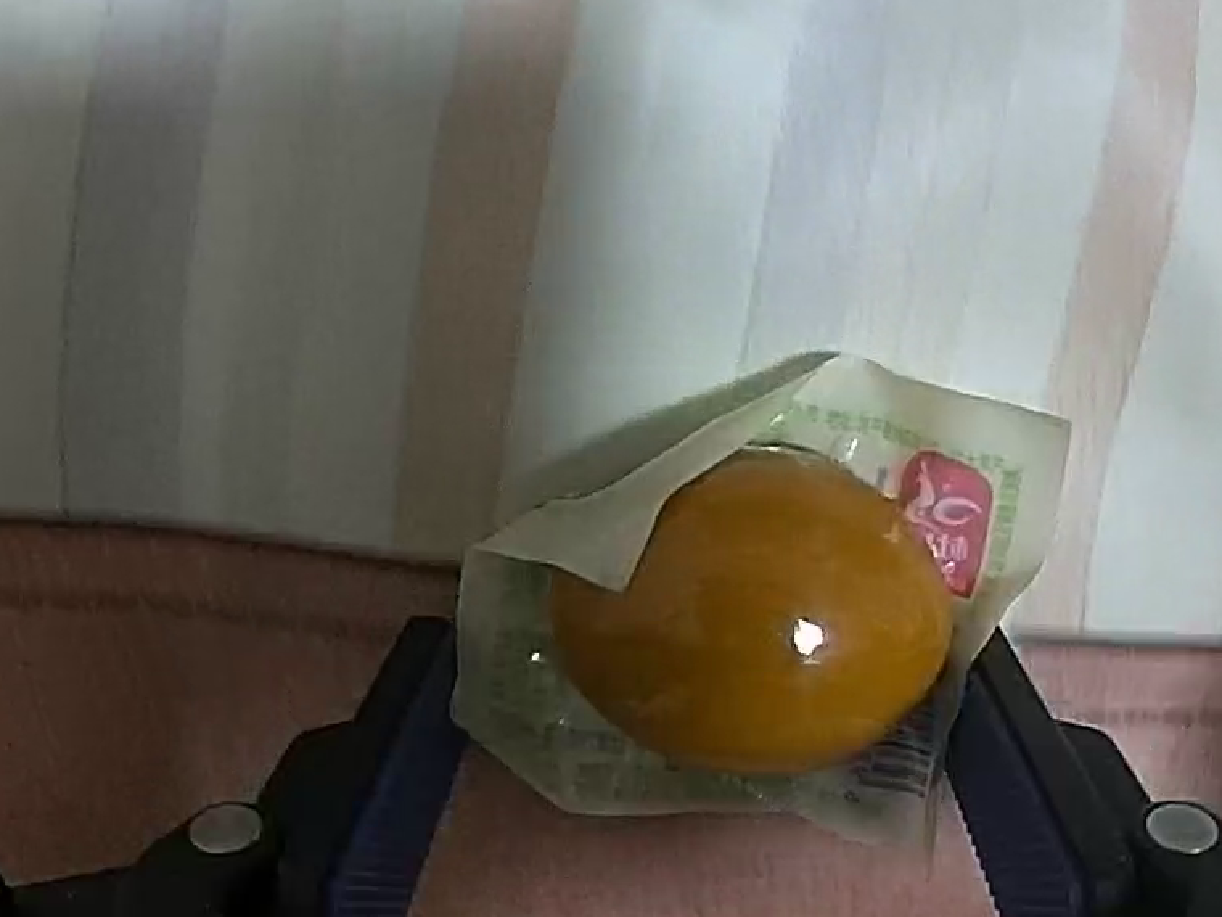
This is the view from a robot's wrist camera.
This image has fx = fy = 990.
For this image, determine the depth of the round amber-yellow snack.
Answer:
9.4 centimetres.
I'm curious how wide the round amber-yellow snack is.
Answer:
3.7 centimetres.
